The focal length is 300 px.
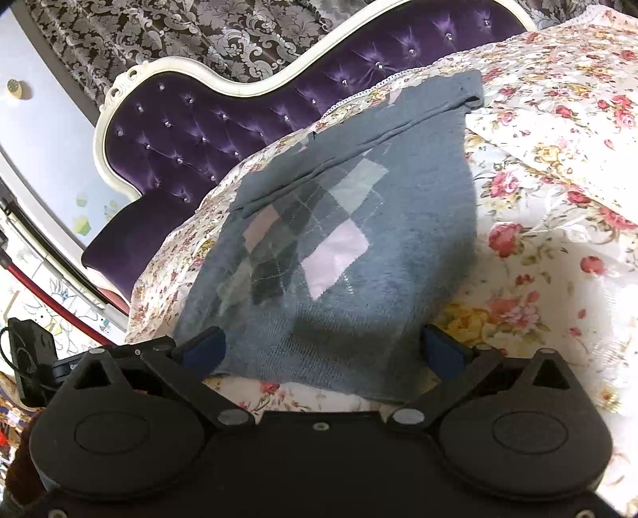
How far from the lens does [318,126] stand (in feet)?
1.91

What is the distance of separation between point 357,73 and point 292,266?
559 millimetres

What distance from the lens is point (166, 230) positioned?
771 mm

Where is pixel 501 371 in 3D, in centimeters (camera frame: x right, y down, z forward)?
(5.4, 3.2, 7.4)

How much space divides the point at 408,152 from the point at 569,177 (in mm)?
150

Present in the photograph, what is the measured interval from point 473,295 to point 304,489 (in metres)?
0.13

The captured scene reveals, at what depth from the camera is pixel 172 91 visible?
2.278ft

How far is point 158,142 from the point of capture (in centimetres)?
75.0

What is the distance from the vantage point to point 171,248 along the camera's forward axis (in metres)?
0.64

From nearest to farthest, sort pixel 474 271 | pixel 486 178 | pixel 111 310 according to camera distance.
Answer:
pixel 474 271 → pixel 486 178 → pixel 111 310

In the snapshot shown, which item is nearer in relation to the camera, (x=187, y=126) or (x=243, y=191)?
(x=243, y=191)

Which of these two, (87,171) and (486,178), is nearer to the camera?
(486,178)

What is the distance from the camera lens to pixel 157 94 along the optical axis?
691 millimetres

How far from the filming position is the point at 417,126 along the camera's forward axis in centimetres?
28.4

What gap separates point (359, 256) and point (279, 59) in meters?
0.72

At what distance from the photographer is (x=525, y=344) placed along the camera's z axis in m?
0.10

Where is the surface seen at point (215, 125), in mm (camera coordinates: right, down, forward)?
(-307, -398, 752)

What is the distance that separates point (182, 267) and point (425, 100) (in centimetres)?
48.0

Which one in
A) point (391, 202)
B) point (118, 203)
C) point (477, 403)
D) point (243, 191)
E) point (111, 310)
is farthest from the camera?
point (111, 310)

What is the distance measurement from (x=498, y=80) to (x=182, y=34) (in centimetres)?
85.5

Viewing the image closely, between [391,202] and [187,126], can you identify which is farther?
[187,126]

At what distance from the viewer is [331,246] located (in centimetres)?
23.4

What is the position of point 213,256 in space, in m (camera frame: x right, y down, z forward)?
(-0.154, -0.012, 0.399)
